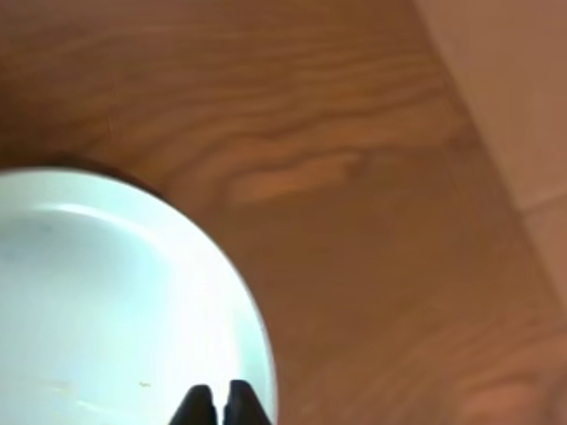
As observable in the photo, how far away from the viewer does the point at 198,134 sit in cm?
33.6

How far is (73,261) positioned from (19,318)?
1.42 inches

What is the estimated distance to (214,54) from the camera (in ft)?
1.21

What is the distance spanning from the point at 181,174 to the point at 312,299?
108 mm

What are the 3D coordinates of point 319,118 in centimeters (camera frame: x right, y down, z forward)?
(2.4, -6.6, 40.4)

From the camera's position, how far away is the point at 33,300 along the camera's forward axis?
23.7 centimetres

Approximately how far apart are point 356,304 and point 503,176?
0.758ft

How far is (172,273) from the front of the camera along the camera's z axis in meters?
0.28

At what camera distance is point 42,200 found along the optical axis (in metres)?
0.25

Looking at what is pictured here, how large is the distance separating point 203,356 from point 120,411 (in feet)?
0.16

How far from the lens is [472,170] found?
19.32 inches

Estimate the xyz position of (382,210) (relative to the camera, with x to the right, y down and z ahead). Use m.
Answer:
(0.067, -0.001, 0.405)

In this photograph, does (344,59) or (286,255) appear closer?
(286,255)

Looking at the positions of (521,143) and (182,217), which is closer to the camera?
(182,217)

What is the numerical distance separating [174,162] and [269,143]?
0.07m

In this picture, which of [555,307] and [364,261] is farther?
[555,307]

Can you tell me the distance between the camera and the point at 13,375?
22.2 centimetres

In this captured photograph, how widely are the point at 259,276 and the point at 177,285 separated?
2.27 inches

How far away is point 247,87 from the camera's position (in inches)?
14.73

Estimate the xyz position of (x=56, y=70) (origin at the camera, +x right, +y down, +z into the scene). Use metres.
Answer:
(-0.124, -0.078, 0.295)

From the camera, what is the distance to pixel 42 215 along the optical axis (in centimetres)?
24.9

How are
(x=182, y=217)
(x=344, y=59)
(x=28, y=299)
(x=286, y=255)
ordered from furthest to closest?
(x=344, y=59), (x=286, y=255), (x=182, y=217), (x=28, y=299)

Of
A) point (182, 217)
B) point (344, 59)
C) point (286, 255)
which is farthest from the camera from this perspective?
point (344, 59)
